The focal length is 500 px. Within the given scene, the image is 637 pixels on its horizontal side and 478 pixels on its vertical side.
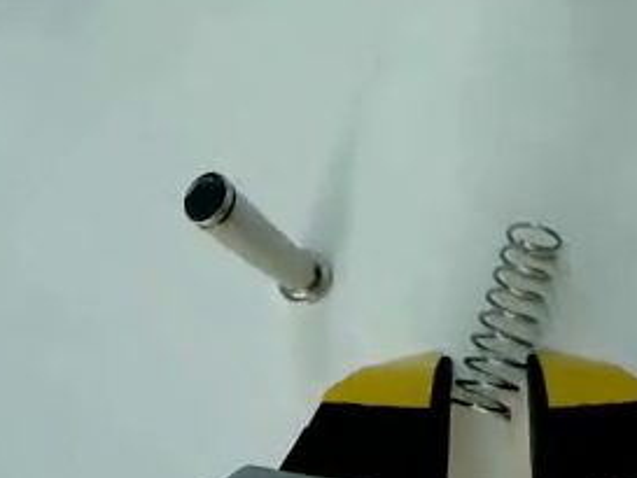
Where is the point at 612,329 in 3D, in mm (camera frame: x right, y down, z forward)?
(78, 28, 117)

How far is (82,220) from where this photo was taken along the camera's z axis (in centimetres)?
19.8

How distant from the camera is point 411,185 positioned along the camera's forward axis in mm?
153

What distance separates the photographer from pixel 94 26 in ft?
0.840

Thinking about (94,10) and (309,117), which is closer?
(309,117)

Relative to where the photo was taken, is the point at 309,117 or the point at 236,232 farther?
the point at 309,117

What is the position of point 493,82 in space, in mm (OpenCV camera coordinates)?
(60, -54, 156)

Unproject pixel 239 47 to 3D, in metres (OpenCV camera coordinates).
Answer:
(-0.038, -0.080, 0.204)

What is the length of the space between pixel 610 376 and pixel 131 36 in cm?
25.7

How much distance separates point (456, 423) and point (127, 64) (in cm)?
21.6

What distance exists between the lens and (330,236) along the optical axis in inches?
6.15

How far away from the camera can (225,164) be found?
0.181 metres

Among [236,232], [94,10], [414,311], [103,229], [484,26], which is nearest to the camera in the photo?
[236,232]

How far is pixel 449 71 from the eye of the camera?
0.538 ft

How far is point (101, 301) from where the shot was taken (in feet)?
0.588

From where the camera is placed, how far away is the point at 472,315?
13.3cm

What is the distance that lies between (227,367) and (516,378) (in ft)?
0.284

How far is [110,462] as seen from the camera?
0.156 m

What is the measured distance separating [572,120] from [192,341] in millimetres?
146

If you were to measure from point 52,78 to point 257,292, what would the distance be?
0.197 meters

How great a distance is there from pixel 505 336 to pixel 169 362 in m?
0.108

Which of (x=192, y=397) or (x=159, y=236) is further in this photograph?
(x=159, y=236)

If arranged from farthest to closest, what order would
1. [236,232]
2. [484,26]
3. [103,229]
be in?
[103,229] > [484,26] > [236,232]
